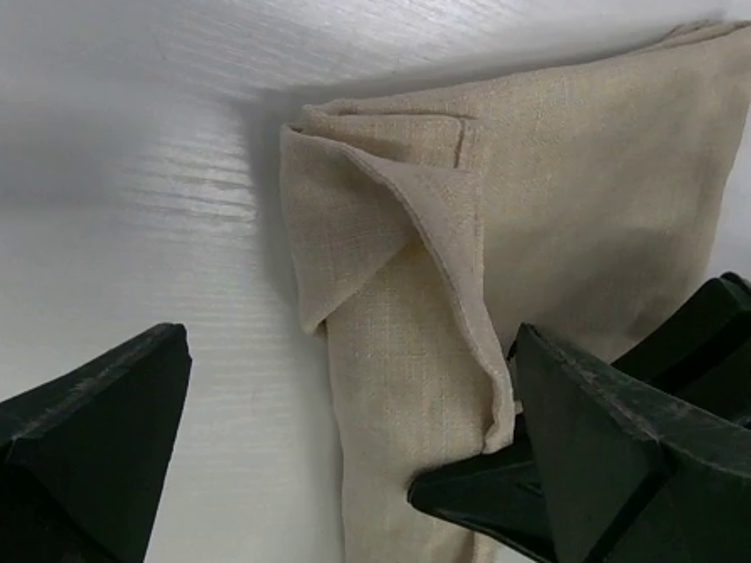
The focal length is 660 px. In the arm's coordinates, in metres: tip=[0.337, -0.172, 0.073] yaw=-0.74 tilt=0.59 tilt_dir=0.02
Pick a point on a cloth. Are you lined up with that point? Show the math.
Cloth: at (549, 196)
Where the gripper would land: (265, 227)
Error right in the picture ≈ 0.105 m
Error up in the picture ≈ -0.008 m (measured in the arm's xy plane; from this camera angle, the point appears above the landing spot)
Picture right, in the arm's axes = (cos(yaw), sin(yaw)) = (cos(-0.74), sin(-0.74)) = (0.738, -0.674)
Picture up, in the arm's axes = (-sin(yaw), cos(yaw)) = (0.674, 0.738)
Move = error right × picture right + error up × picture up = 0.105 × (0.738, -0.674) + (-0.008) × (0.674, 0.738) = (0.072, -0.077) m
Target = tip + move = (0.337, -0.172) + (0.072, -0.077) = (0.409, -0.249) m
Length of the move = √(0.072² + (-0.077)²) = 0.105 m
Lined up (within 0.02 m)? 0.105 ≥ 0.02, so no
